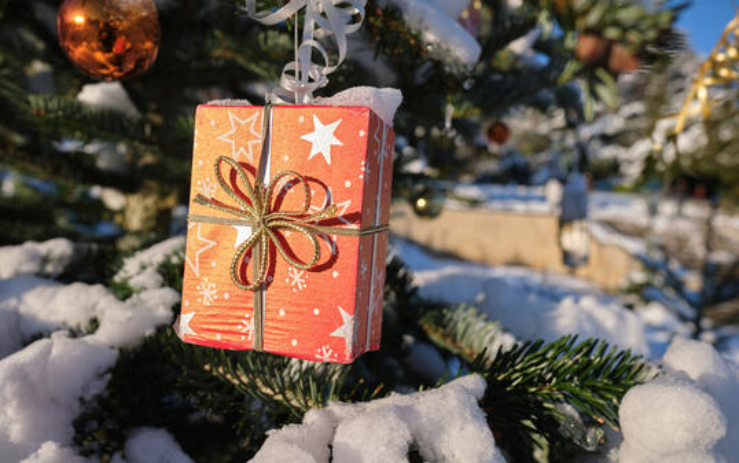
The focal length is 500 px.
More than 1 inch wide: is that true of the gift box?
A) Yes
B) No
A) Yes
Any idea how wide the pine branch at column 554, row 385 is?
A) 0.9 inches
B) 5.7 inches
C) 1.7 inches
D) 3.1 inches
C) 1.7 inches
